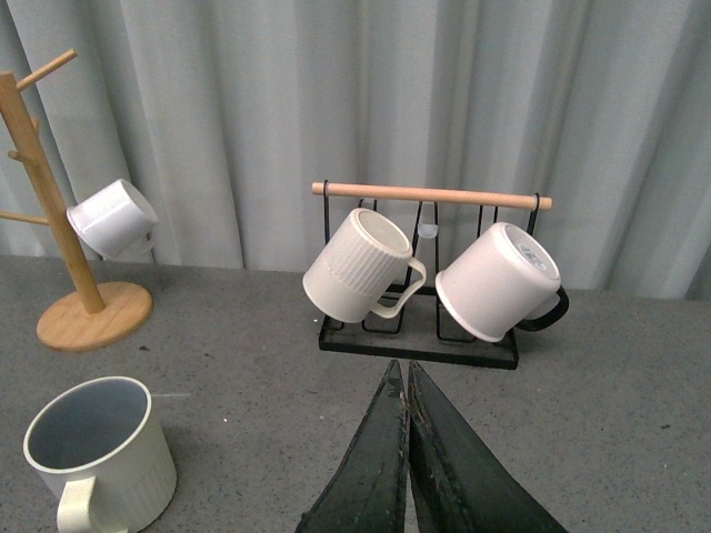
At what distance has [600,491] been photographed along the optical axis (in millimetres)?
365

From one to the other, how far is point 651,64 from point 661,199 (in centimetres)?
18.4

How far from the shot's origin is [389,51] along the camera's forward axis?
19.94 inches

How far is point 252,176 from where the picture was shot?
598mm

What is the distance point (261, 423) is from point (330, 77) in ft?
1.267

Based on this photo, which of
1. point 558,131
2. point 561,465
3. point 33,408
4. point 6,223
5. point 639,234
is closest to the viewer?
point 561,465

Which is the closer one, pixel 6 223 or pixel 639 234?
pixel 639 234

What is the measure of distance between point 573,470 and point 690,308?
35.2cm

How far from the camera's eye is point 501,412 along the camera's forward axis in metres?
0.435

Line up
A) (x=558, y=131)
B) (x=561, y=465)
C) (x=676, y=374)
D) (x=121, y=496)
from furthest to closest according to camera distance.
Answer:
(x=558, y=131) → (x=676, y=374) → (x=561, y=465) → (x=121, y=496)

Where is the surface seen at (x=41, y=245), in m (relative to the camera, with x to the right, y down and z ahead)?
(-0.495, -0.041, 0.689)

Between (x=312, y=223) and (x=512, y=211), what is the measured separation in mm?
260

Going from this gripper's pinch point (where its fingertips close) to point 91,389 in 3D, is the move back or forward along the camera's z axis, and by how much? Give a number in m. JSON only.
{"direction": "forward", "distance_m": 0.235}

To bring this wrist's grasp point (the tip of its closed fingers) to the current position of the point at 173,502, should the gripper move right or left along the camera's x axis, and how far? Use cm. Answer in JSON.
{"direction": "left", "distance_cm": 15.7}

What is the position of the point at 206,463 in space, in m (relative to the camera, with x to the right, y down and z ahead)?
(-0.132, 0.169, 0.387)

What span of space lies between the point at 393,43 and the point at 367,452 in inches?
20.39

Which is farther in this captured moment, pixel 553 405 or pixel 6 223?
pixel 6 223

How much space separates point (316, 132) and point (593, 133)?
1.125ft

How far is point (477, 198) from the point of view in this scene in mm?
455

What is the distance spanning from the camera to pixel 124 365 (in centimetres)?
49.1

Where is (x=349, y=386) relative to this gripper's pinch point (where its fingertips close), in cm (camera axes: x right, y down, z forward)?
(-1.5, 9.8, 36.4)

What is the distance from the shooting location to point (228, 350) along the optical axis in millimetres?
511

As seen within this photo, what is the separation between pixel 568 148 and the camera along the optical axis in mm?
568

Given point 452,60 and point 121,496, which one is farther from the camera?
point 452,60

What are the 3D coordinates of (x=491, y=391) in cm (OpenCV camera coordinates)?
(14.1, 12.5, 45.9)

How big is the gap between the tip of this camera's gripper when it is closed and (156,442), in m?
0.293

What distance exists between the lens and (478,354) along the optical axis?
502 millimetres
